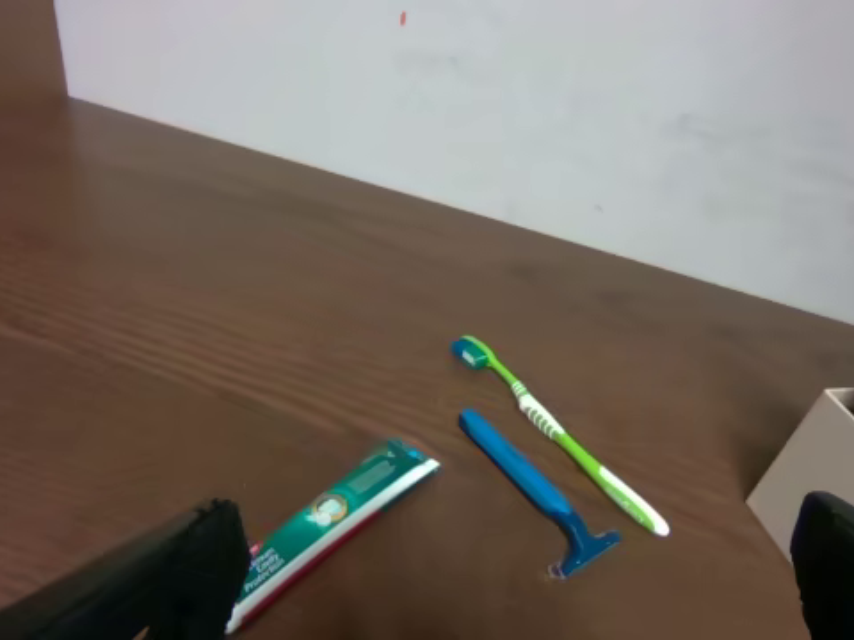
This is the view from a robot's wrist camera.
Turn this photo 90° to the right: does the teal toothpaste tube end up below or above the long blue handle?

above

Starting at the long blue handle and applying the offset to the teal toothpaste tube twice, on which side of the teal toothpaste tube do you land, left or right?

left

